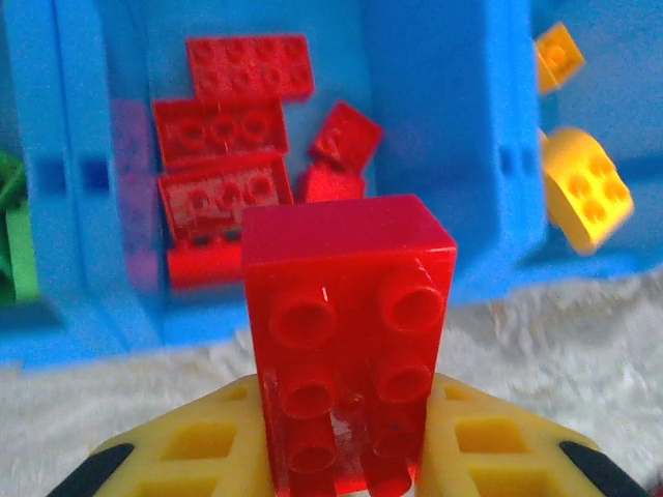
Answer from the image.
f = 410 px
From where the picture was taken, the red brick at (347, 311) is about 6.5 cm away.
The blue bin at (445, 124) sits 18.3 cm from the camera.
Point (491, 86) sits 15.4 cm from the camera.
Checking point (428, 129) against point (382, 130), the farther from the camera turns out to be point (382, 130).
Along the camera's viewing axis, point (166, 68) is 21.8 cm out.
